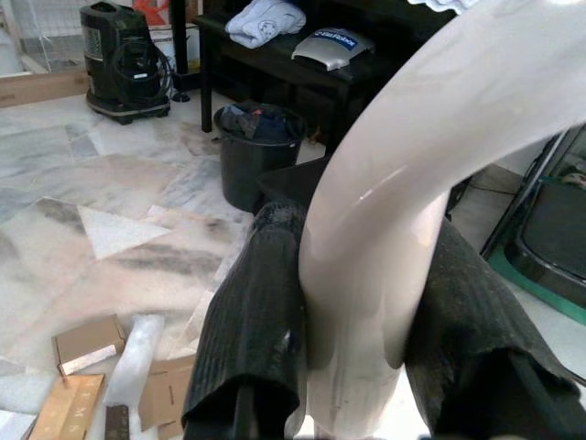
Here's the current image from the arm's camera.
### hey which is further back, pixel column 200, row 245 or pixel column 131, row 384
Pixel column 200, row 245.

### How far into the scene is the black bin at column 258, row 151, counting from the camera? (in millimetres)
~1006 millimetres.

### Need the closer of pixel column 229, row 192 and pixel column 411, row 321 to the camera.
Pixel column 411, row 321.

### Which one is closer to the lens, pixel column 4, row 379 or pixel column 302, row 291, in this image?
Pixel column 302, row 291.

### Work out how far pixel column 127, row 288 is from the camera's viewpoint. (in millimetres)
~894 millimetres.

